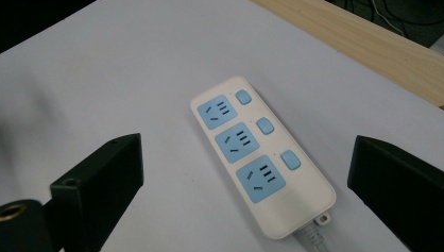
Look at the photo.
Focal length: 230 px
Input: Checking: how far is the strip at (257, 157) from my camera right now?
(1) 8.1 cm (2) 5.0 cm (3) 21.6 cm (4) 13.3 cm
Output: 3
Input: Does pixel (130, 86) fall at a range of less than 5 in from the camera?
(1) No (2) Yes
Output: 1
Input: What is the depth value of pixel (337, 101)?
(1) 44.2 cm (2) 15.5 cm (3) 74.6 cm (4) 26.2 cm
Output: 4
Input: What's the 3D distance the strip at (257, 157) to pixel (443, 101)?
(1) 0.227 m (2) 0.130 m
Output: 1
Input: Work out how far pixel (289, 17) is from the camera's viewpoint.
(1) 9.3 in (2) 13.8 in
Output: 2
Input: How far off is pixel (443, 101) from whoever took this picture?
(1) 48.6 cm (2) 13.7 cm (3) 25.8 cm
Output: 3
